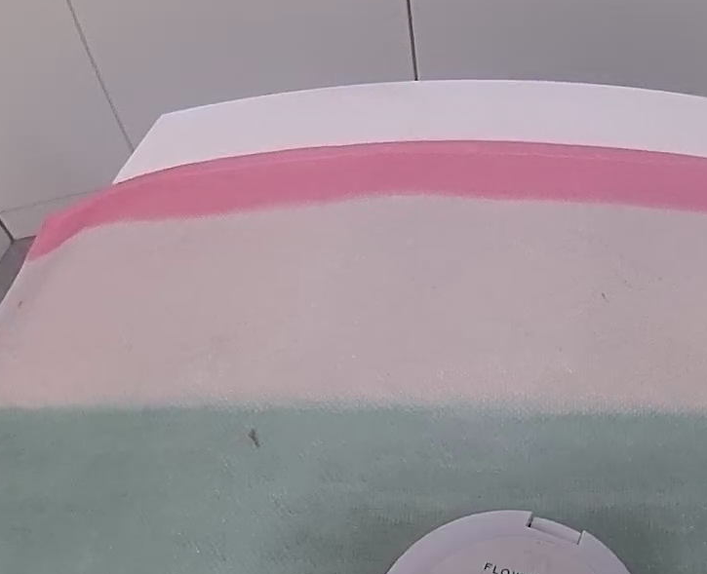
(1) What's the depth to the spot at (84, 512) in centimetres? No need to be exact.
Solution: Around 15 centimetres
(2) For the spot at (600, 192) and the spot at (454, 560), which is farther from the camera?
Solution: The spot at (600, 192)
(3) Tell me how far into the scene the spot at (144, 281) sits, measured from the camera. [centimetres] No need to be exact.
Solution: Around 20 centimetres
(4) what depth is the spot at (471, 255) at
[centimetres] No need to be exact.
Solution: Around 18 centimetres
